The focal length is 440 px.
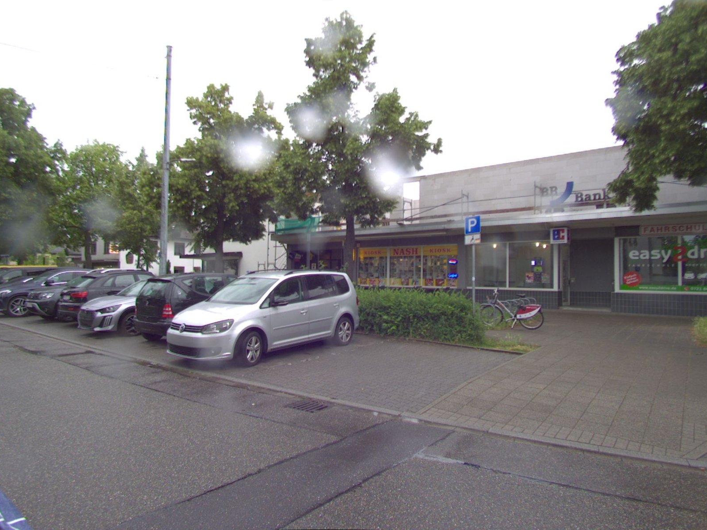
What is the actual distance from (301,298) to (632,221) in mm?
13867

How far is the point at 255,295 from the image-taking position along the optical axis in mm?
9543

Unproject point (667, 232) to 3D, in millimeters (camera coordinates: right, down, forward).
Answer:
(11402, -1142, 16737)

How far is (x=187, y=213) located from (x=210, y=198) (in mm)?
1288

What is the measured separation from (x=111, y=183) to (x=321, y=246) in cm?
1906

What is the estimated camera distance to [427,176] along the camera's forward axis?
72.6 ft

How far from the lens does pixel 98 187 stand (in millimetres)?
32104

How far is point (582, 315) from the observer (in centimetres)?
1671

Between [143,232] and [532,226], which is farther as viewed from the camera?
[143,232]

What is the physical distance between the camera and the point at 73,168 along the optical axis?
107 ft

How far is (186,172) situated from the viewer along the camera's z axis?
783 inches

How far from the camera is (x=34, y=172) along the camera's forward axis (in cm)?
2815

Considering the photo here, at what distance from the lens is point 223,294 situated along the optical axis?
29.0ft

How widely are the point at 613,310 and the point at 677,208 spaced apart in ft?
14.1

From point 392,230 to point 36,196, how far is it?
90.0 ft

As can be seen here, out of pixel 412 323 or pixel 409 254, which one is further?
pixel 409 254

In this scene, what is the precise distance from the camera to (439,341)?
10216 mm

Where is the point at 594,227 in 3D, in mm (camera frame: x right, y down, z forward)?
(9582, -1458, 18098)

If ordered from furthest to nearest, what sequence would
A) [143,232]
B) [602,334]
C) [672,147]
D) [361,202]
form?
[143,232], [361,202], [602,334], [672,147]

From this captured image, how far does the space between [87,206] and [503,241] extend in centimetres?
2912

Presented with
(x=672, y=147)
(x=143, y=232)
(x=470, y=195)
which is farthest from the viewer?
(x=143, y=232)

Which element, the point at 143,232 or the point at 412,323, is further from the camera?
the point at 143,232

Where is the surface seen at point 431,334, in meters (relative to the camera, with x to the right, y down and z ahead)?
(1.80, 1.56, 10.35)
